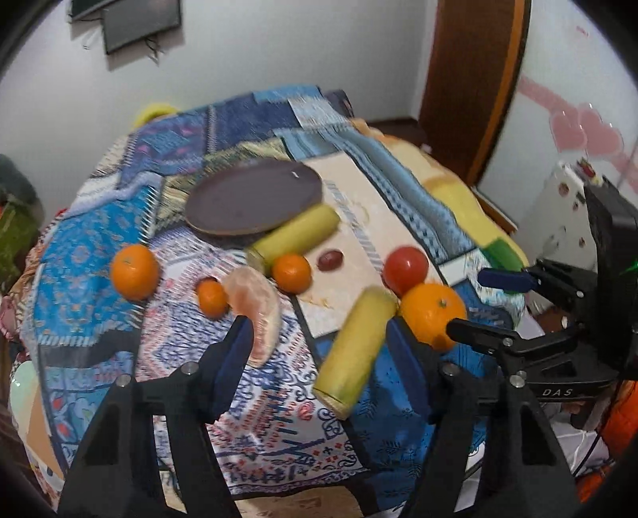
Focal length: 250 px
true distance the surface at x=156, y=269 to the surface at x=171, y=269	0.019 metres
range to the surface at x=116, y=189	0.329 metres
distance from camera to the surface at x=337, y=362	0.164 metres
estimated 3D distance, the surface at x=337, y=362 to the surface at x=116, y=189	0.473 metres
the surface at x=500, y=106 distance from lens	0.777 metres
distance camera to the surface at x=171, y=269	0.246 metres
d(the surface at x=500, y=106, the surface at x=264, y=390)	1.387 metres
